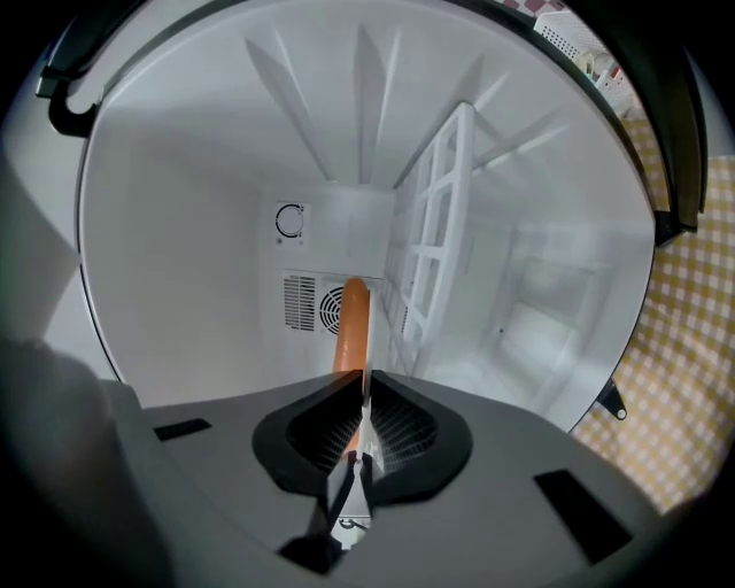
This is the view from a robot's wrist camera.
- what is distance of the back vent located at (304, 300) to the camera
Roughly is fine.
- Estimated at 22 centimeters.
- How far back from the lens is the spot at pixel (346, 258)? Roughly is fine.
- Roughly 21 centimeters.
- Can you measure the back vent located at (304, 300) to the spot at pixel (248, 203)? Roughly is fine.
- I'd say 14 centimeters.
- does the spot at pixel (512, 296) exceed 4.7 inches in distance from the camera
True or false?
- True.
